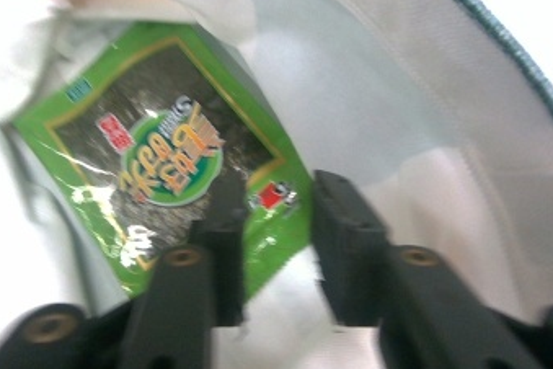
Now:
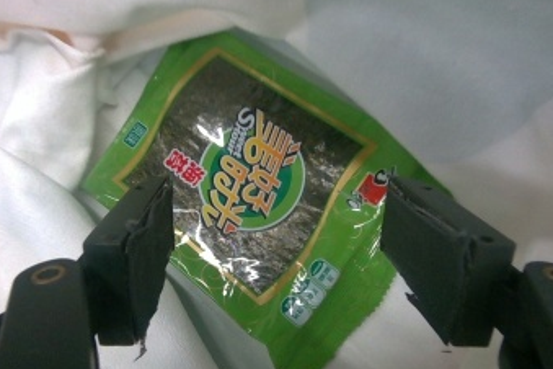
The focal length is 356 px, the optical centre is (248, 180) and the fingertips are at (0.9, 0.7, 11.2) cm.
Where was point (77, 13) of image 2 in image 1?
out of view
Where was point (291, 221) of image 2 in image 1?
[195, 205]
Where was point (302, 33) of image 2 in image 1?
[251, 47]
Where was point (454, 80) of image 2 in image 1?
[353, 122]
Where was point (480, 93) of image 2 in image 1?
[369, 138]
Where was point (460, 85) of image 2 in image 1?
[357, 127]
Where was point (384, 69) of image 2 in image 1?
[304, 96]
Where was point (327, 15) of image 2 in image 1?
[272, 37]
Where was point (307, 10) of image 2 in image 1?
[258, 28]
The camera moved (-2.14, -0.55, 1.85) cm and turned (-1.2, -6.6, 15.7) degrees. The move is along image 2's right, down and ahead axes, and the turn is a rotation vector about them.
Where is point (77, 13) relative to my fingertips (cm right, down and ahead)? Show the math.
Same point in image 1: out of view, so can't triangulate
Estimated depth ≈ 14.8 cm
Right of the camera = (x - centre x) × depth / focal length = (77 - 248) × 14.8 / 356 = -7.1 cm
Down from the camera = (y - centre y) × depth / focal length = (13 - 180) × 14.8 / 356 = -6.9 cm
Offset = (right, down, depth) - fingertips = (-7.1, -6.9, 14.8) - (0.9, 0.7, 11.2) = (-8.0, -7.6, 3.6) cm
Would the fingertips close on that exact spot? no
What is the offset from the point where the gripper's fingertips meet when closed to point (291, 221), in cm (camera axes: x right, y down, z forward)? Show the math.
Same point in image 1: (195, 205)
Lens distortion: small
Without the rotation = (195, 205) rotated by (1.2, 6.6, -15.7) degrees = (244, 205)
Shift in x = 244 - 291 = -47 px
Pixels from centre = 244 - 248 = -4 px
Depth = (focal length × move right - pixels from centre × move ahead) / shift = (356 × (-2.14) - (-4) × 1.85) / (-47) = (-761.84 - (-7.4)) / (-47) = -754.44 / (-47) = 16.1 cm
Right of the camera = (x - centre x) × depth / focal length = (291 - 248) × 16.1 / 356 = 1.9 cm
Down from the camera = (y - centre y) × depth / focal length = (221 - 180) × 16.1 / 356 = 1.9 cm
Offset = (right, down, depth) - fingertips = (1.9, 1.9, 16.1) - (0.9, 0.7, 11.2) = (1.0, 1.2, 4.9) cm
Would the fingertips close on that exact spot? no
